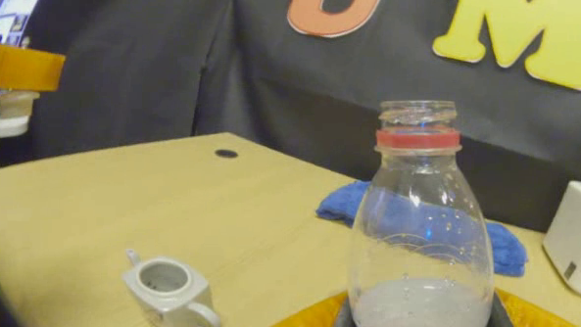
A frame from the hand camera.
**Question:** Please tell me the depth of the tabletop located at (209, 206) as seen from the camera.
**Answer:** Estimated at 0.528 metres.

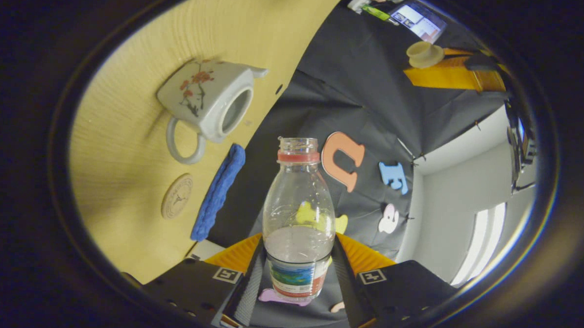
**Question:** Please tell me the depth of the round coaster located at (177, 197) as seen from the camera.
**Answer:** Estimated at 0.202 metres.

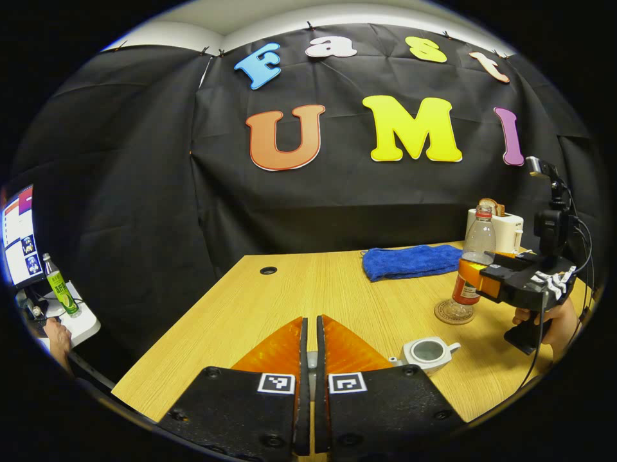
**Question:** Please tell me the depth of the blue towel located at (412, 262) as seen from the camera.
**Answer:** Estimated at 0.505 metres.

